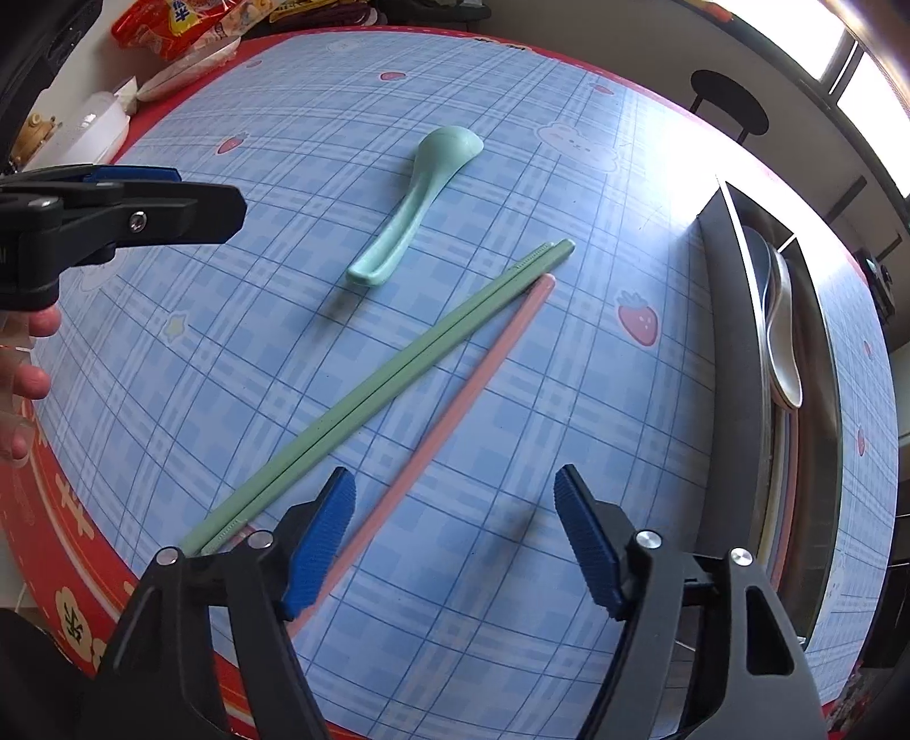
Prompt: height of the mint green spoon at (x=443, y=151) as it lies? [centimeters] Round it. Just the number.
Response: 2

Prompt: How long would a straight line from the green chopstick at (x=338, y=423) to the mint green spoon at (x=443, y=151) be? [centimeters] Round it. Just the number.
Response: 15

